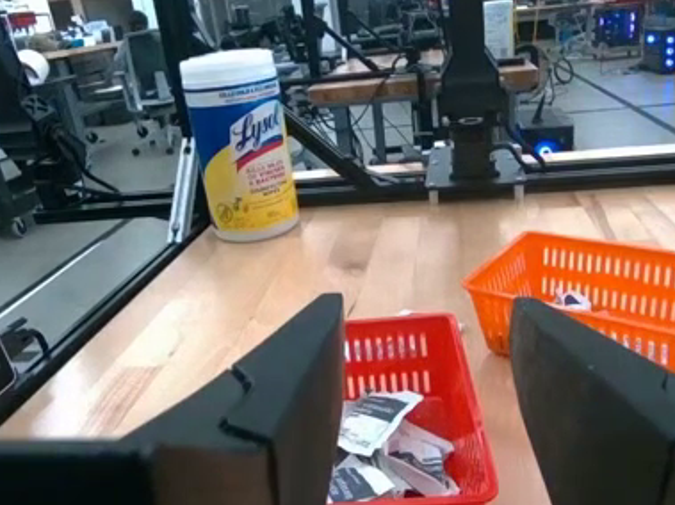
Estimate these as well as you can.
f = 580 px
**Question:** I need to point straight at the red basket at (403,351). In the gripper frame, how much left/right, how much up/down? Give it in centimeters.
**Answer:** Shift 0.9 centimeters to the right and 14.4 centimeters down.

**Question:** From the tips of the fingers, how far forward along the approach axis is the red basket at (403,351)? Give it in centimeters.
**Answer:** 23.1 centimeters along the approach axis.

